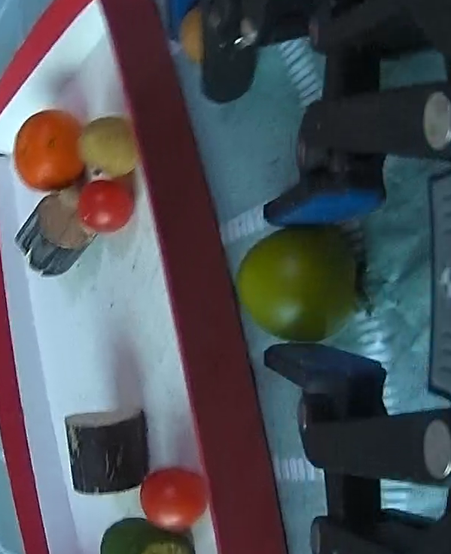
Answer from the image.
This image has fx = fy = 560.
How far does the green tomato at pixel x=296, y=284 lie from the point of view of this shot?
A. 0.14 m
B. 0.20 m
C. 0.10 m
A. 0.14 m

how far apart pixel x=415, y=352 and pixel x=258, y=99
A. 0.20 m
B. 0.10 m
B. 0.10 m

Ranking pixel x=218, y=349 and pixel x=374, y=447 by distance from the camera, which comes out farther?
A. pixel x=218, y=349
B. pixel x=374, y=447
A. pixel x=218, y=349

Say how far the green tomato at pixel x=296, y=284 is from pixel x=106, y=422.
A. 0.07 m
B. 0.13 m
B. 0.13 m

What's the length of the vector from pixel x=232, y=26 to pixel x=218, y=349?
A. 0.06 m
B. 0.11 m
B. 0.11 m

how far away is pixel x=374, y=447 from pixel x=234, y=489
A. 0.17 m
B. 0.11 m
B. 0.11 m

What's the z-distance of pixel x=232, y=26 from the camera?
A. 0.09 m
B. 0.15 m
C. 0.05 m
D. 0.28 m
B. 0.15 m

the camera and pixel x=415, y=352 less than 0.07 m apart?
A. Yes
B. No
B. No

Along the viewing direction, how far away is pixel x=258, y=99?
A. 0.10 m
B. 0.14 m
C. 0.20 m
C. 0.20 m

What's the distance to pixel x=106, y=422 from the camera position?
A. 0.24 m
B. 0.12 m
A. 0.24 m

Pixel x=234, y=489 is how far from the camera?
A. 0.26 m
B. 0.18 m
B. 0.18 m

